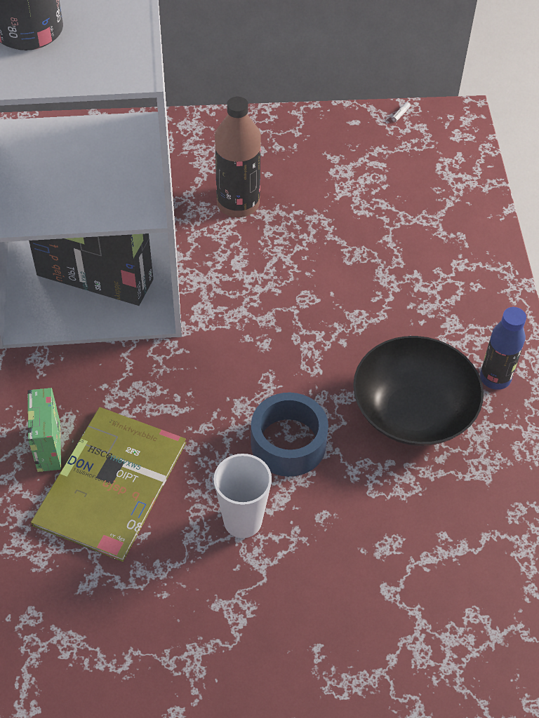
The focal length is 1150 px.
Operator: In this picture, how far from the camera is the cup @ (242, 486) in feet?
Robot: In this image, the depth of the cup @ (242, 486) is roughly 4.8 feet.
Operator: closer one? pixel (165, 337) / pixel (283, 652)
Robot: For pixel (165, 337) versus pixel (283, 652), closer to the camera is pixel (283, 652).
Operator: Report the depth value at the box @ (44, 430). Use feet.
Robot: From where the picture was taken, the box @ (44, 430) is about 4.8 feet away.
